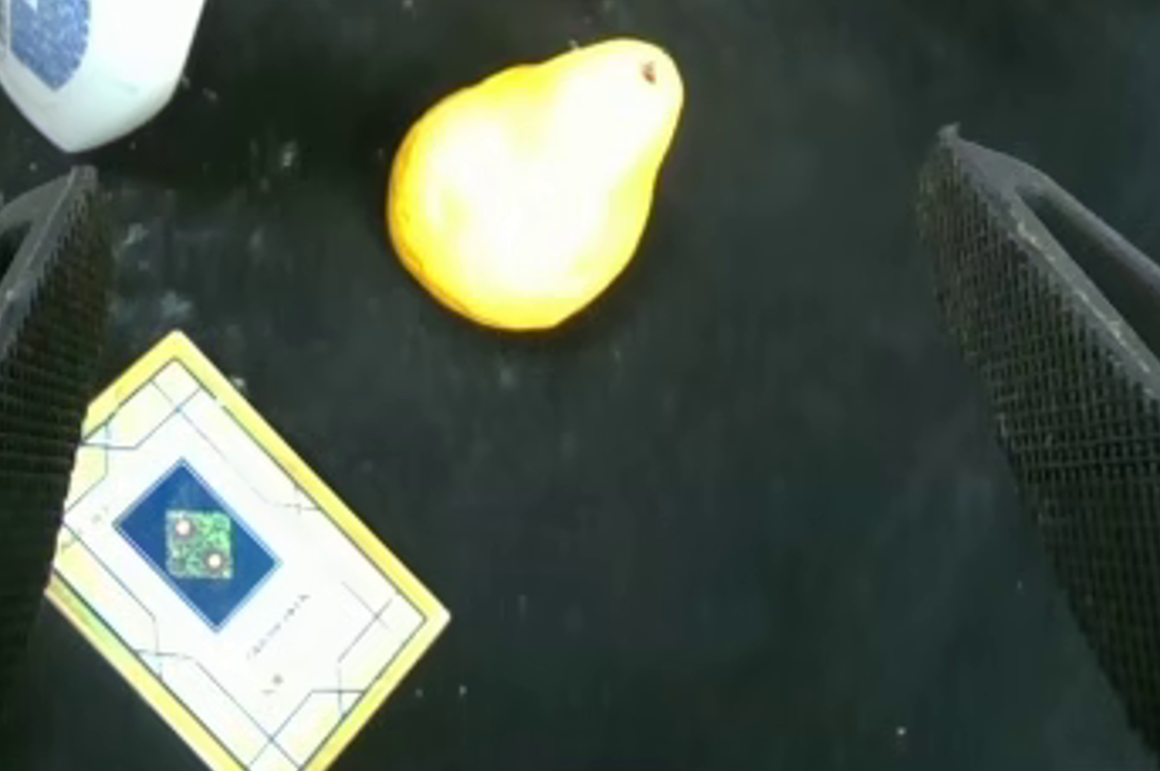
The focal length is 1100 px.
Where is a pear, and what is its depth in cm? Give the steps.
Location: (532, 157)
Endpoints: (479, 318), (564, 54)
Apparent size = sqrt((564 - 479)^2 + (318 - 54)^2) = 277 px
Real size ≈ 7.2 cm
Distance = focal length * real size / apparent size = 1100 * 7.2 / 277 = 28.6 cm
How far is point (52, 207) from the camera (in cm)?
10.4
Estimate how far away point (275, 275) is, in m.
0.295
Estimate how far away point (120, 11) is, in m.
0.217
